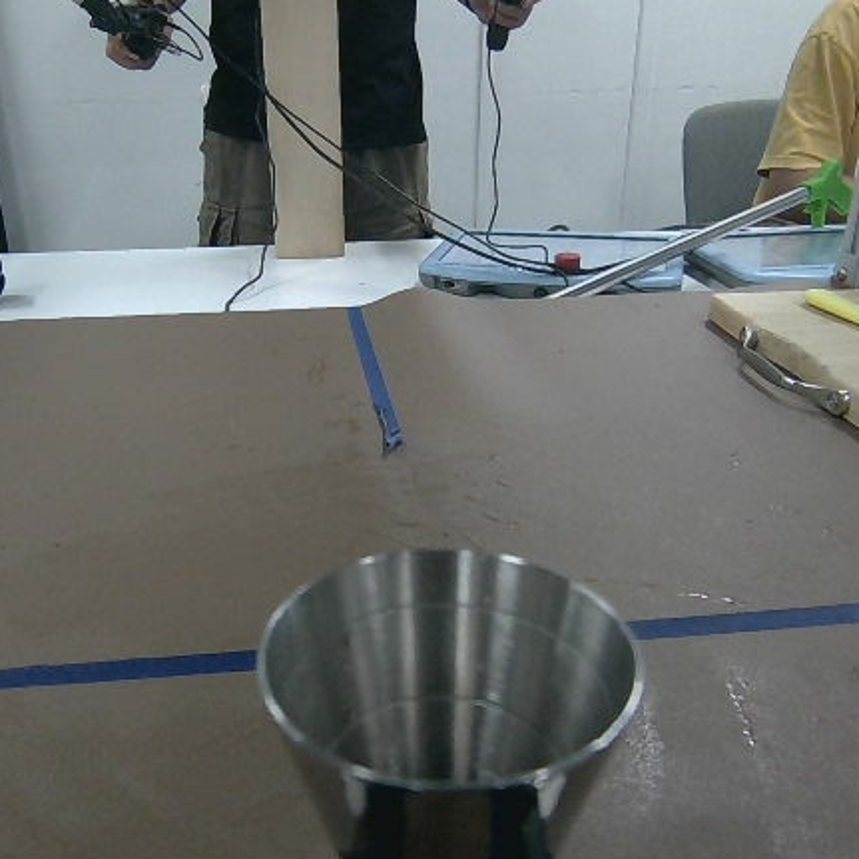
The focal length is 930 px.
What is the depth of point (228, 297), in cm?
107.1
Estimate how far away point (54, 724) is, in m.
0.274
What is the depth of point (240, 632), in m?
0.314
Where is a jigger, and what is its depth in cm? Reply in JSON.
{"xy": [451, 692], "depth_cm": 16.3}
